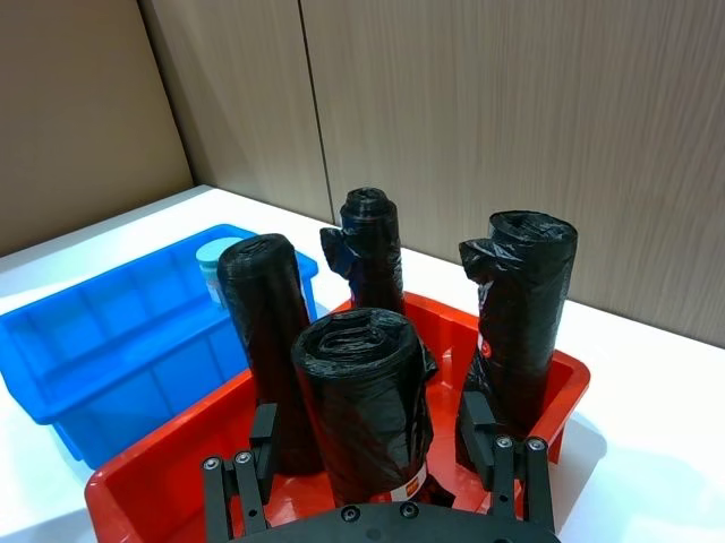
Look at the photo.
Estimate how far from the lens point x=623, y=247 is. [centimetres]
38.7 centimetres.
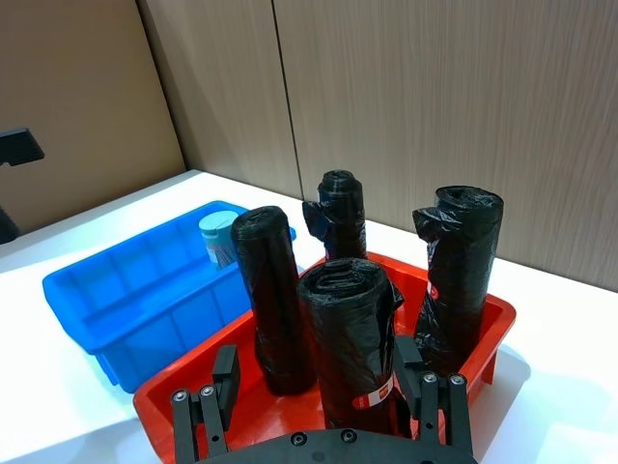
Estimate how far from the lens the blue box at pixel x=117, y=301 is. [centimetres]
47.9 centimetres.
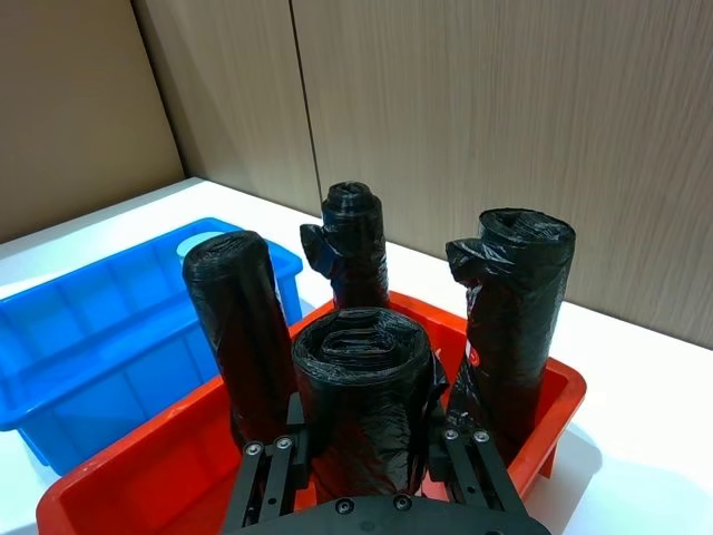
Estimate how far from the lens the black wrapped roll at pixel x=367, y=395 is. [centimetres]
12.5 centimetres.
